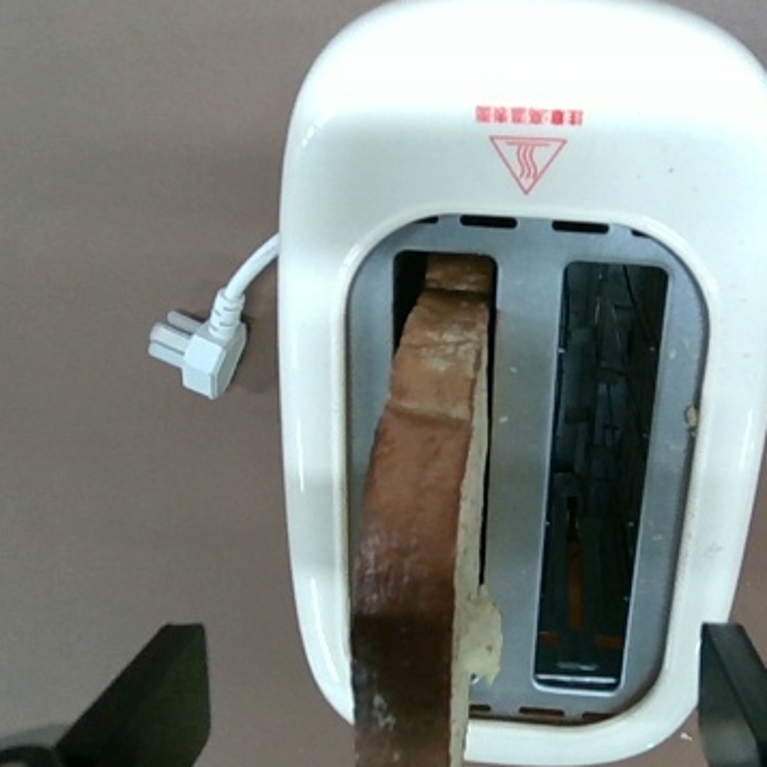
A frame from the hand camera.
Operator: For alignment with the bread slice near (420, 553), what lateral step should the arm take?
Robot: 0.5 cm left.
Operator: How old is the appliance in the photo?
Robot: Can't tell from the photo.
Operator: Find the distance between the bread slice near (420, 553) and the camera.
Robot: ~14.7 cm.
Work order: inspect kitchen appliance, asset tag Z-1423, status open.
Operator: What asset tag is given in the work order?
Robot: The asset tag is Z-1423.
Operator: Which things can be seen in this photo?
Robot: A white two-slot toaster, a slice of bread, a white power plug on a cord, and dark gripper fingers are in view.
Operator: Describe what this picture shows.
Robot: Seen from above, a piece of bread sticks out of one slot of a white toaster on a brownish surface, with an unplugged cord beside it and dark gripper fingers at the bottom edges.
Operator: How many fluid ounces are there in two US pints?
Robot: Two US pints make 32 US fluid ounces.
